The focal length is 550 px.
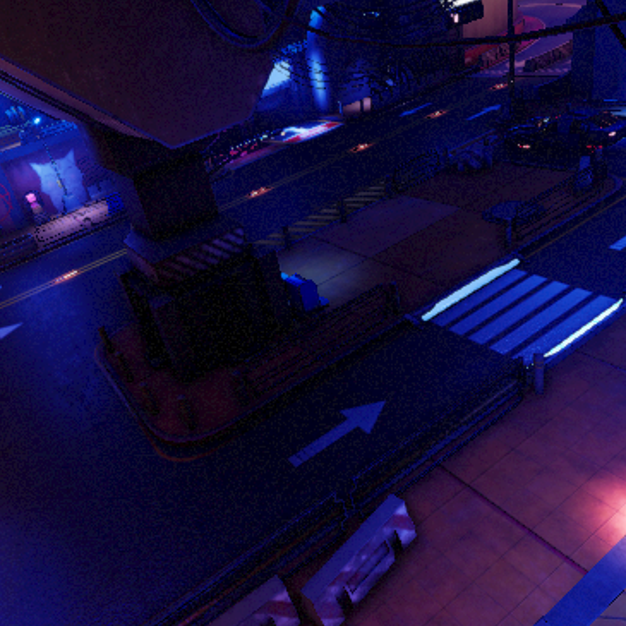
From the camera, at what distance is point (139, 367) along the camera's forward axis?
17.3m

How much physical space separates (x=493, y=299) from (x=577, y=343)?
3.18m

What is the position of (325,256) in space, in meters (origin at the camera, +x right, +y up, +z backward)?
(0.36, 2.23, -21.53)

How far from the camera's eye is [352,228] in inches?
914

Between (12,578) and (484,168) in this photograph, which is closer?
(12,578)

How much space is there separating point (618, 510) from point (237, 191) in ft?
83.5

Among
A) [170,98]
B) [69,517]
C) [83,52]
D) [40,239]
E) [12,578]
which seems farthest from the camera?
[40,239]

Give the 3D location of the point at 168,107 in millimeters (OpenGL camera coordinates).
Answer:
(-2558, 3614, -9353)

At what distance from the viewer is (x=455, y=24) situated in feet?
88.1

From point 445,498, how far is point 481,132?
2490 cm

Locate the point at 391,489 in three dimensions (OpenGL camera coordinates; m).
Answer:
(1.57, -3.66, -11.69)

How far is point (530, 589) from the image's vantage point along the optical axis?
9.55 m

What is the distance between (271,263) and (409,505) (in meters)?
8.09

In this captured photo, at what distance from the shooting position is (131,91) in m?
8.89

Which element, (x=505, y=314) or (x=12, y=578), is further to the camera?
(x=505, y=314)

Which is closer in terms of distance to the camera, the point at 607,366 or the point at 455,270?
the point at 607,366

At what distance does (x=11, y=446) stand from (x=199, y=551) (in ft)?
25.3

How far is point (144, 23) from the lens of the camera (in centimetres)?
867

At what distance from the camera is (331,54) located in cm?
4111

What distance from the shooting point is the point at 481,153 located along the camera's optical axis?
84.5 feet

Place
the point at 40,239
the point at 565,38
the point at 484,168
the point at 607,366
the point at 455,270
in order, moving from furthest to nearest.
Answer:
the point at 565,38 → the point at 40,239 → the point at 484,168 → the point at 455,270 → the point at 607,366

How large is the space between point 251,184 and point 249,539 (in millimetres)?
24047

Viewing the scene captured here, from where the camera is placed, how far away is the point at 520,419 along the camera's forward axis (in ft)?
41.8
